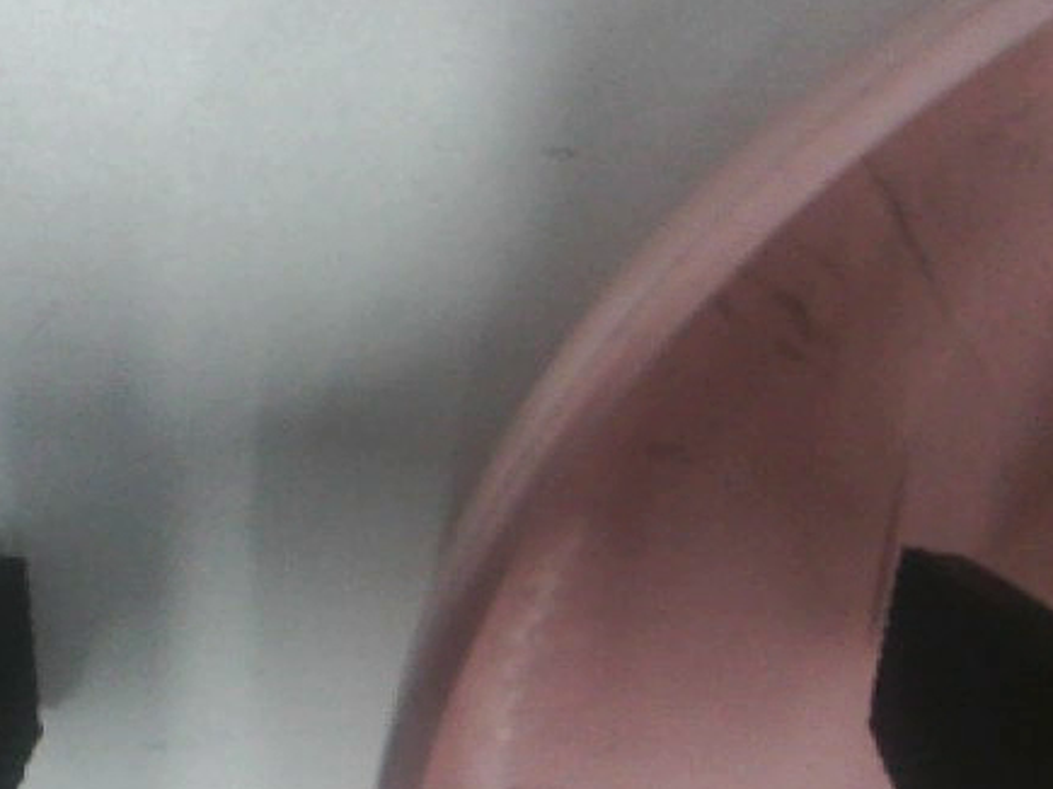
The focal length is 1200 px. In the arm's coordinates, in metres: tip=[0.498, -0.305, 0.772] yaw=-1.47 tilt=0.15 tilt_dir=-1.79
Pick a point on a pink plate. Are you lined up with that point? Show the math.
Pink plate: at (933, 323)
Spot straight below the gripper: (454, 623)
Gap right in the picture ≈ 0.047 m
Gap up in the picture ≈ 0.030 m
Picture right, in the arm's axes = (cos(yaw), sin(yaw)) = (cos(-1.47), sin(-1.47)) = (0.101, -0.995)
Picture up, in the arm's axes = (-sin(yaw), cos(yaw)) = (0.995, 0.101)
Move = gap right × picture right + gap up × picture up = 0.047 × (0.101, -0.995) + 0.030 × (0.995, 0.101) = (0.035, -0.044) m
Target = tip + move = (0.498, -0.305) + (0.035, -0.044) = (0.533, -0.349) m
Distance to move = √(0.035² + (-0.044)²) = 0.056 m
Lined up (within 0.02 m)? 0.056 ≥ 0.02, so no
